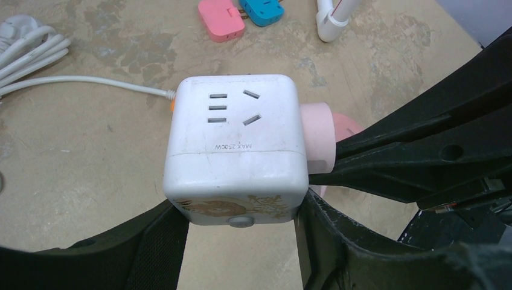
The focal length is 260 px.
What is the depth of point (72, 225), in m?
0.282
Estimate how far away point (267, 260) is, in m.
0.320
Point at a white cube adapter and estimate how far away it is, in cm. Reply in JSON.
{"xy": [235, 172], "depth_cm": 9.5}
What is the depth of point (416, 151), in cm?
13.6
